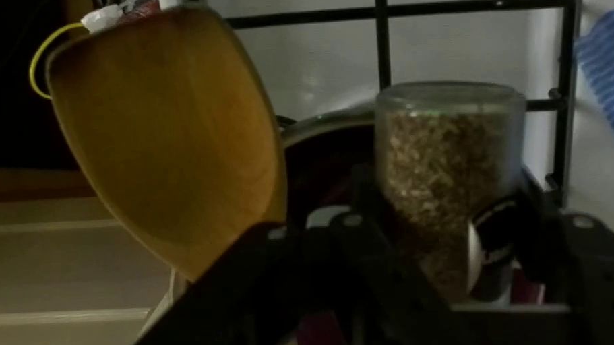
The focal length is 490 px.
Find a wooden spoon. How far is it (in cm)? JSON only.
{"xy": [173, 135], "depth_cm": 17.8}
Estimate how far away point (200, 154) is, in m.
0.182
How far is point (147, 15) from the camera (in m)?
0.164
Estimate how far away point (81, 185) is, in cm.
141.4
